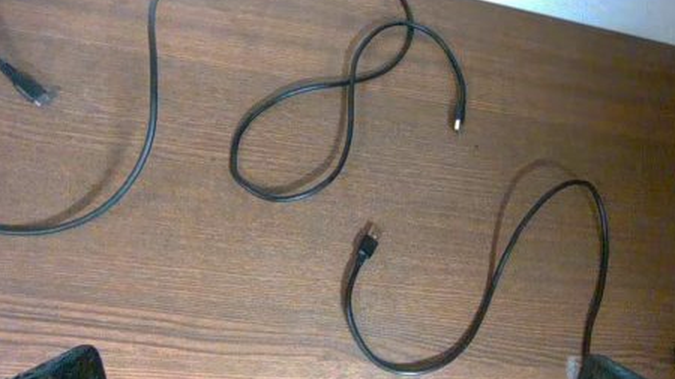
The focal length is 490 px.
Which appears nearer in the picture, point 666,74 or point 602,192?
point 602,192

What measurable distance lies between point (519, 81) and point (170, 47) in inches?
15.36

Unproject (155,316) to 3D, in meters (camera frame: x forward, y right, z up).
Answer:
(0.410, -0.154, -0.108)

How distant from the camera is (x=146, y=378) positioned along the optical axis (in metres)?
0.396

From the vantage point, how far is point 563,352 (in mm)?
491

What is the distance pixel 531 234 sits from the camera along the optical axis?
521 mm

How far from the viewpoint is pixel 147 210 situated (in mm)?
432

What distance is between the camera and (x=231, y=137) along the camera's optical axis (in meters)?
0.470

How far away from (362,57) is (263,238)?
225 mm

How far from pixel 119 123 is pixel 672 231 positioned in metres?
0.621

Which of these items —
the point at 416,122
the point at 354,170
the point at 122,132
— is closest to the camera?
the point at 122,132

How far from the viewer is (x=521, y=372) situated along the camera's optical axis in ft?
1.558

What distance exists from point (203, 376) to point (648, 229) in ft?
1.686

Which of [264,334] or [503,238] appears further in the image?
[503,238]

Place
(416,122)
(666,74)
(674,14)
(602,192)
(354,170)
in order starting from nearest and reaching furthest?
(354,170), (416,122), (602,192), (674,14), (666,74)

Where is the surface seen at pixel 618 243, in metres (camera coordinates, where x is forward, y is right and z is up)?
(0.545, 0.319, -0.061)

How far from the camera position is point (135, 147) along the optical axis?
446 millimetres

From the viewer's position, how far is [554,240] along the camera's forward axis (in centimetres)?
52.5

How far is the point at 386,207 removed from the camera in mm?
488

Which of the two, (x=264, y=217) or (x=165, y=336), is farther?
(x=264, y=217)

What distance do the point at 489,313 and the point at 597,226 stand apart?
6.89 inches

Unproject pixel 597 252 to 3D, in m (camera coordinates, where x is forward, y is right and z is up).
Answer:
(0.535, 0.290, -0.070)

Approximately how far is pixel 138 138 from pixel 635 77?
1.970 ft
